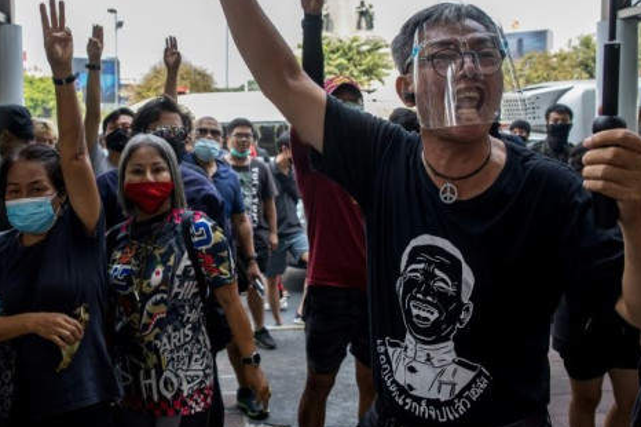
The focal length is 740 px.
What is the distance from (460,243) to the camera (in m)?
1.82

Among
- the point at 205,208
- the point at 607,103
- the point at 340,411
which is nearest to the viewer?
the point at 607,103

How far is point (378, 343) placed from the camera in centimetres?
201

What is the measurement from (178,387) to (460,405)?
60.4 inches

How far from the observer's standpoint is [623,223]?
4.90 ft

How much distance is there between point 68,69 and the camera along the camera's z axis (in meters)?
2.80

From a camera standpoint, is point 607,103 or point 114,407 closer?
point 607,103

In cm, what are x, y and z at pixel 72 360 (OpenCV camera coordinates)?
(-92, 55, 273)

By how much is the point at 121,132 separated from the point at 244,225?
1.15 meters

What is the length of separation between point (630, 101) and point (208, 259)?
717cm

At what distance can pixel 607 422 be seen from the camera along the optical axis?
4.05 meters

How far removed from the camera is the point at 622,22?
8.58 meters

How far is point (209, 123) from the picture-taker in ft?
19.3

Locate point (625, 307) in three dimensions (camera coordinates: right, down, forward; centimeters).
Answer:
(65, 20, 164)

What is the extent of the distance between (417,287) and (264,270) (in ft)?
16.4

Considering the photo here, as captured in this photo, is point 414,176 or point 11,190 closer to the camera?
point 414,176

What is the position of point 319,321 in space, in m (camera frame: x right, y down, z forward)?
(-0.01, 0.55, 3.85)

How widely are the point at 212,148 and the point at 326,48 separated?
115 feet

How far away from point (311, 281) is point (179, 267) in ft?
3.29

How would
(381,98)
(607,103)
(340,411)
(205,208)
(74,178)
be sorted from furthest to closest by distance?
(381,98) > (340,411) > (205,208) > (74,178) > (607,103)

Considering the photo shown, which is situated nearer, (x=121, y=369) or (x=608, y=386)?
(x=121, y=369)

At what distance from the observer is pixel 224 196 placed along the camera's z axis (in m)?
5.41

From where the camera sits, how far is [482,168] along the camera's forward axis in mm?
1889
